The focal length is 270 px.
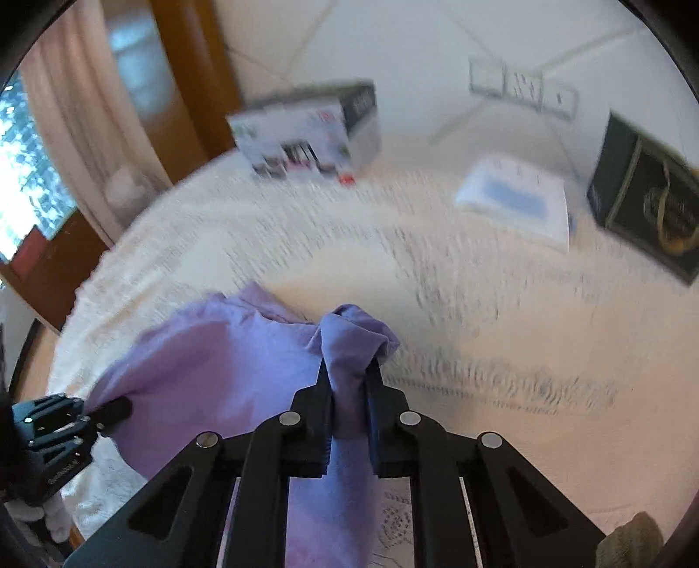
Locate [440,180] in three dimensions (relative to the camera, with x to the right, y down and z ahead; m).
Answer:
(0.142, -0.172, 0.365)

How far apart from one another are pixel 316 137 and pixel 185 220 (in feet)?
0.896

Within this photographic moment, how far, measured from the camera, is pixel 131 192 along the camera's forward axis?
3.323 ft

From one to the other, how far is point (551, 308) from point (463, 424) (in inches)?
5.94

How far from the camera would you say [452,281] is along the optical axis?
25.6 cm

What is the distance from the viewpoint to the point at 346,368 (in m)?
0.102

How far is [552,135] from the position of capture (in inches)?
15.56

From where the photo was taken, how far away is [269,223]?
1.177 ft

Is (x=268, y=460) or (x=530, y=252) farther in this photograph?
(x=530, y=252)

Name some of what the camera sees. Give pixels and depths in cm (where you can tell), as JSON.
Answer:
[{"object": "dark box", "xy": [647, 197]}, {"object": "flat white packet", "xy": [516, 199], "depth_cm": 30.5}]

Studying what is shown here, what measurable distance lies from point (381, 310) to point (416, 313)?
0.033 metres

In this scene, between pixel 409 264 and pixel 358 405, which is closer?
pixel 358 405

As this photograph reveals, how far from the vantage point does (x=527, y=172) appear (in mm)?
339

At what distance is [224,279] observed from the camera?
1.007 ft

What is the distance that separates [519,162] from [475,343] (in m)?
0.360

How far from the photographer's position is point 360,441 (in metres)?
0.097

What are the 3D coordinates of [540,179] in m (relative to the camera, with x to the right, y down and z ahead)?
(0.314, -0.187, 0.327)

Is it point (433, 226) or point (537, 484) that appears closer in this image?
point (537, 484)
